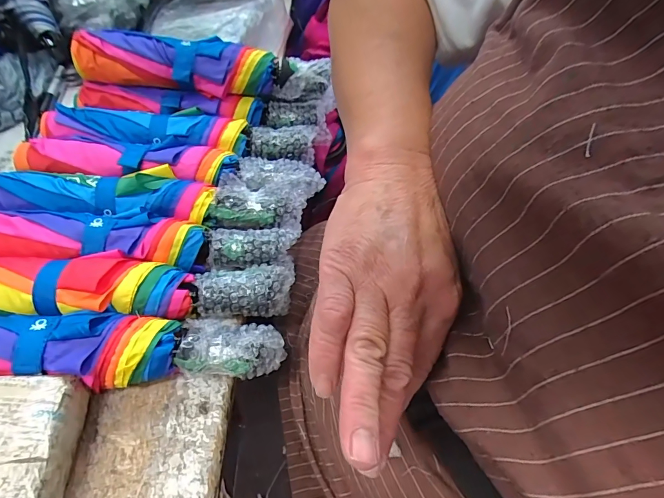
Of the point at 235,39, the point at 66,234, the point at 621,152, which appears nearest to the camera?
the point at 621,152

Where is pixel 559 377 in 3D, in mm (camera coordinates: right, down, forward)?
(81, 46, 145)

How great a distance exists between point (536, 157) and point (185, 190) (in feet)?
1.057

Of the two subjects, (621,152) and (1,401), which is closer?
(621,152)

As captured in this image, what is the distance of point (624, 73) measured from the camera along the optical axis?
15.3 cm

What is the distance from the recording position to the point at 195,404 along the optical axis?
1.034 feet

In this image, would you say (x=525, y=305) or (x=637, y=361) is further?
(x=525, y=305)

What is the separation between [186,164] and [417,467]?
347 mm

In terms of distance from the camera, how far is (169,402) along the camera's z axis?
313 millimetres

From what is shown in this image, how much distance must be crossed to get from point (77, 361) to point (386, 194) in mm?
252

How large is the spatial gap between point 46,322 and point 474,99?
0.339m

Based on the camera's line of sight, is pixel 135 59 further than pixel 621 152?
Yes

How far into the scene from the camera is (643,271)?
0.386 feet

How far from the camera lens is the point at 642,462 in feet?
0.409

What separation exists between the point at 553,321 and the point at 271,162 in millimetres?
338

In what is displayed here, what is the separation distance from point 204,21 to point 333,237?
0.546 meters

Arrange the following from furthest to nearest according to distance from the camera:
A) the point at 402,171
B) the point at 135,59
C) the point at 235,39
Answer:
the point at 235,39
the point at 135,59
the point at 402,171

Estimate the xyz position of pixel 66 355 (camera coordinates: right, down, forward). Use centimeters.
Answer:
(-20.2, 8.1, 27.1)

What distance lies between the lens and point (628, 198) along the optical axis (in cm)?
12.9

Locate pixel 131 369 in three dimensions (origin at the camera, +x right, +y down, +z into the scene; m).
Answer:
(-0.155, 0.094, 0.280)

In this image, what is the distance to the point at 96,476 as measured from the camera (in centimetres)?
27.7

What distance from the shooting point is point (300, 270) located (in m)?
0.451

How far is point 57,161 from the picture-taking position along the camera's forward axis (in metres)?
0.378
